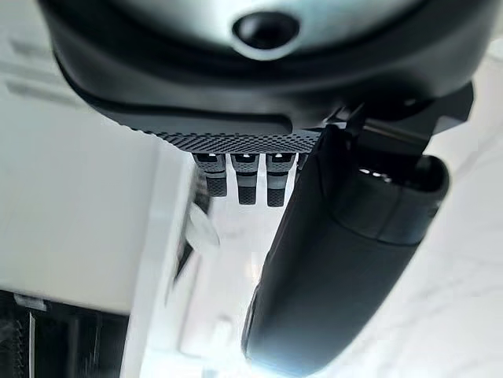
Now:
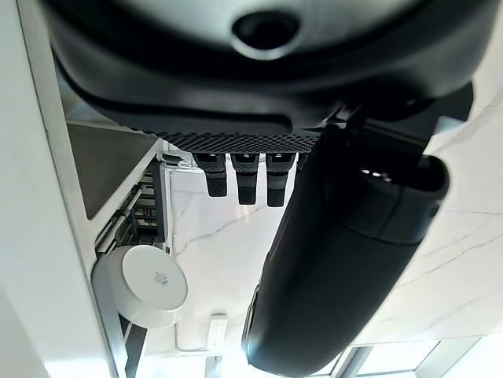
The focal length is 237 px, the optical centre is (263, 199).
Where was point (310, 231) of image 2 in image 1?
on the gripper
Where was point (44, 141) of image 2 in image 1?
hidden
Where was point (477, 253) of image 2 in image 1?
[479, 301]
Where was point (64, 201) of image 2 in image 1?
hidden
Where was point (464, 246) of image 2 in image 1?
[464, 291]
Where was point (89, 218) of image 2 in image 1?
hidden
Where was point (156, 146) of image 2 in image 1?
hidden
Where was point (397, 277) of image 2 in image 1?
on the gripper
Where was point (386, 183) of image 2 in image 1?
on the gripper
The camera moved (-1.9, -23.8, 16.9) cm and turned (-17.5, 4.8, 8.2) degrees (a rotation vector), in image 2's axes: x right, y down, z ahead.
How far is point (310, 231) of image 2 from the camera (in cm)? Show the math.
Same point in image 1: it moves with the camera, so can't triangulate
Depth ≈ 6.3 cm
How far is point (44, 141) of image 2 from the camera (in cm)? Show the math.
Same point in image 1: hidden, so can't triangulate
Depth ≈ 15.8 cm
